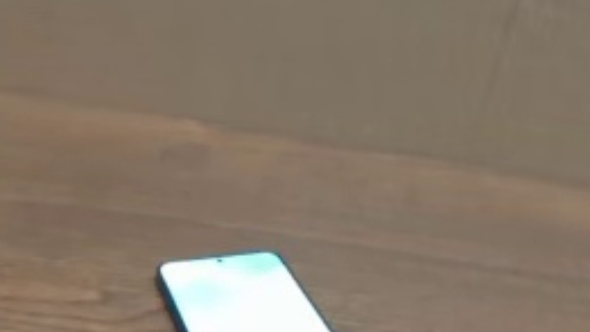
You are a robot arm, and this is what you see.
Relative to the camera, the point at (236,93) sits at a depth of 618 mm.
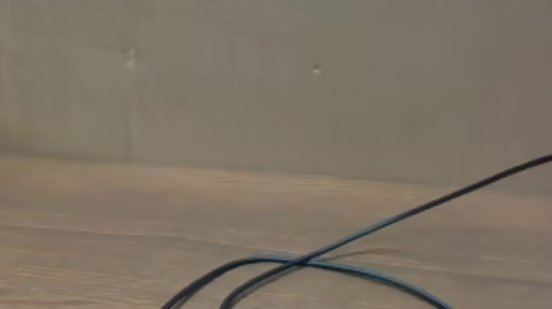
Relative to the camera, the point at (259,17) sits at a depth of 592 mm.
